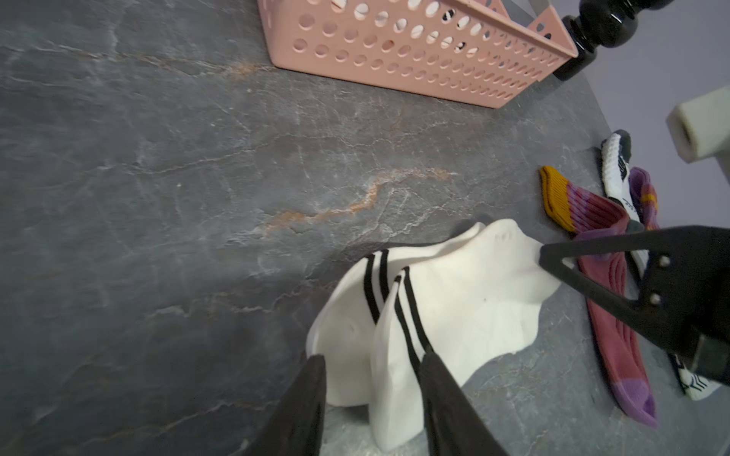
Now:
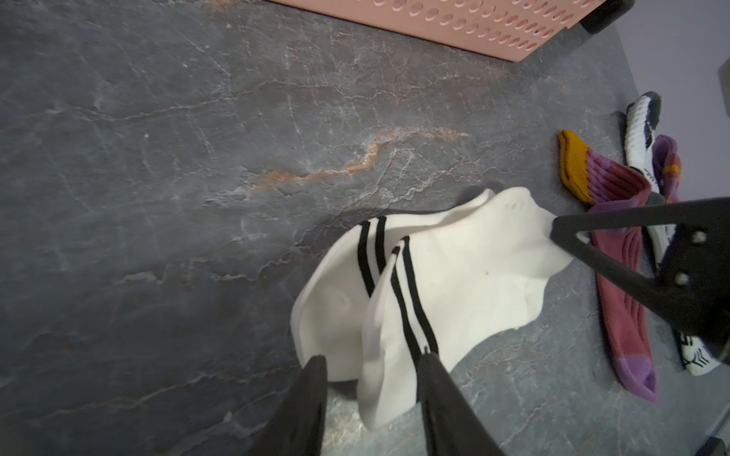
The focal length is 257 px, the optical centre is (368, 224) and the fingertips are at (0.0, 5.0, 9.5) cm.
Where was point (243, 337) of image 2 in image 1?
[259, 366]
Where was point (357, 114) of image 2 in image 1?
[358, 160]
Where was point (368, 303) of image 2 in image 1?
[375, 329]
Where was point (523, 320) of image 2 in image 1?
[520, 345]
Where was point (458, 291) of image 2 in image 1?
[458, 317]
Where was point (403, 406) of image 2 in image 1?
[411, 430]
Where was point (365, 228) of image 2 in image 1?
[370, 261]
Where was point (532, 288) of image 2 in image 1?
[527, 313]
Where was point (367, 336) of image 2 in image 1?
[375, 361]
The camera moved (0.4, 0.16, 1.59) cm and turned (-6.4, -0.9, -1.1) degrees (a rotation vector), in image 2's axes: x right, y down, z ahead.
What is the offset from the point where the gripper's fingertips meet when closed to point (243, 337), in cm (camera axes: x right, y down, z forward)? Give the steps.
In image 1: (259, 366)
Lens distortion: small
Without the rotation = (259, 366) rotated by (6.4, 0.9, 1.1) degrees = (267, 328)
Disparity in x = 267 - 243 = 24 px
Pixels from centre = 267 - 368 = -101 px
Depth = (focal length * move right - pixels from centre * move ahead) / disparity = (257 * 0.4 - (-101) * 1.59) / 24 = (102.8 - (-160.59)) / 24 = 263.39 / 24 = 11.0 cm
Right of the camera ~ -5.3 cm
Down from the camera ~ 4.5 cm
From the fingertips = (right, down, depth) - fingertips = (-5.3, 4.5, 11.0) - (0.0, 5.0, 9.5) = (-5.3, -0.5, 1.5) cm
Between the fingers? no
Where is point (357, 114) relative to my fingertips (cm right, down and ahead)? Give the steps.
In image 1: (358, 160)
Lens distortion: small, but non-square pixels can throw off triangulation
Estimated depth ~ 16.6 cm
Right of the camera ~ -0.7 cm
Down from the camera ~ -6.7 cm
From the fingertips = (right, down, depth) - fingertips = (-0.7, -6.7, 16.6) - (0.0, 5.0, 9.5) = (-0.7, -11.7, 7.1) cm
Between the fingers? no
